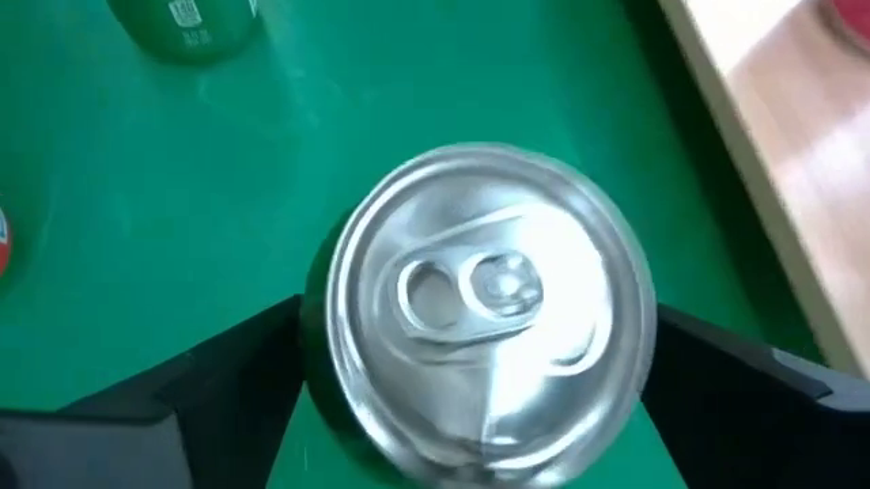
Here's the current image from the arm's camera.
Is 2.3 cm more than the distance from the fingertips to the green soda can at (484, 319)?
No.
